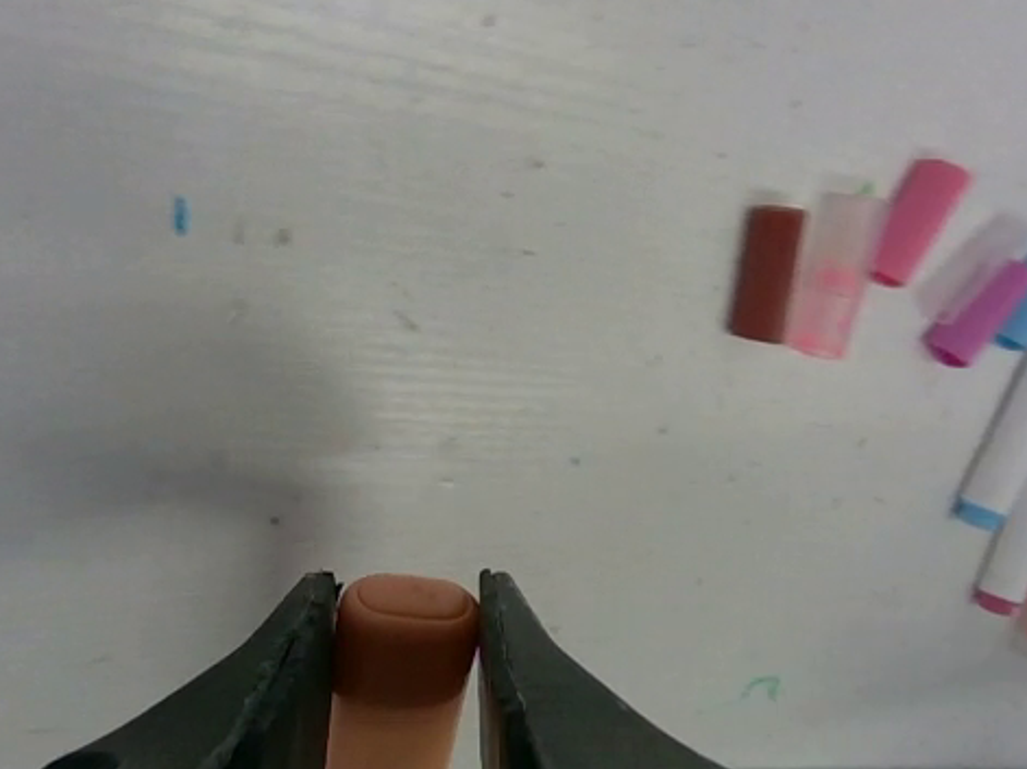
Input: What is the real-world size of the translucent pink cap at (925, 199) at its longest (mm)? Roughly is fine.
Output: Roughly 32mm
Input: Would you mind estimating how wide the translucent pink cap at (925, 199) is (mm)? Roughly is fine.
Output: Roughly 13mm
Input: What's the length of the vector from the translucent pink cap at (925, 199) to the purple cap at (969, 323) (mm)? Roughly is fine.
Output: Roughly 42mm
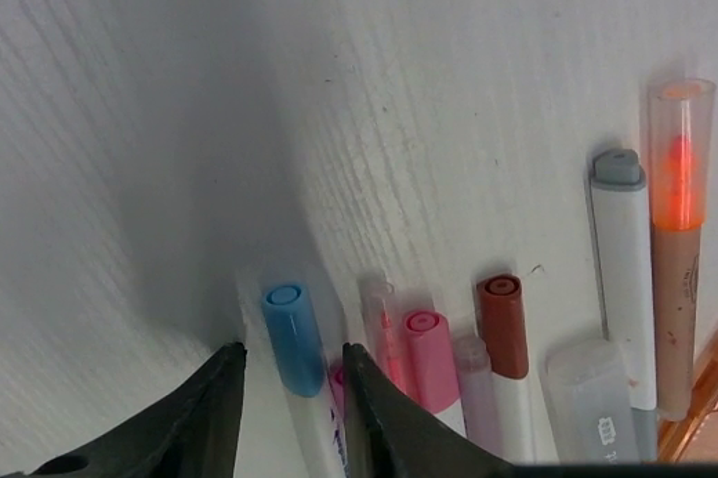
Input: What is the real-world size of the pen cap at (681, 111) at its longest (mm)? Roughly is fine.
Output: Roughly 39mm
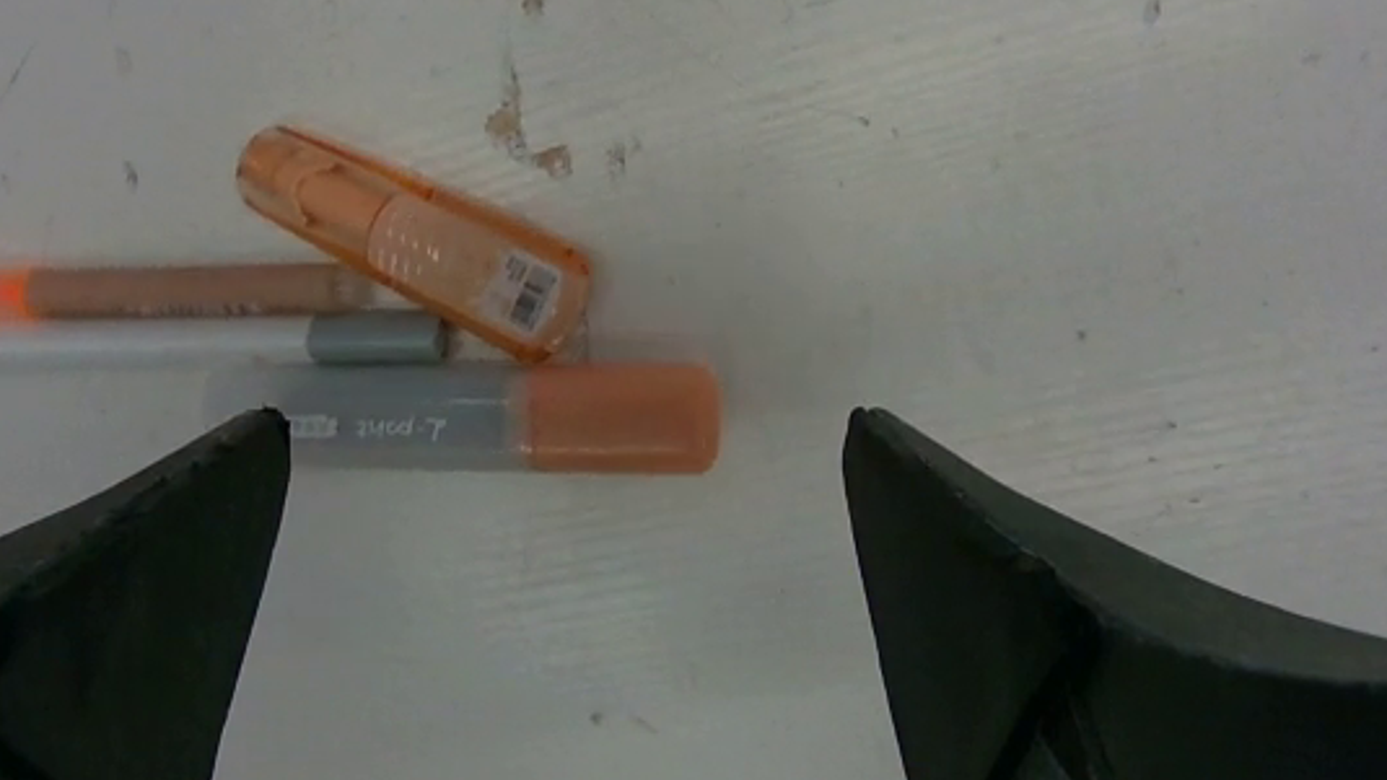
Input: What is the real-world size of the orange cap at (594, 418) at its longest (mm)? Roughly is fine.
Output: Roughly 43mm
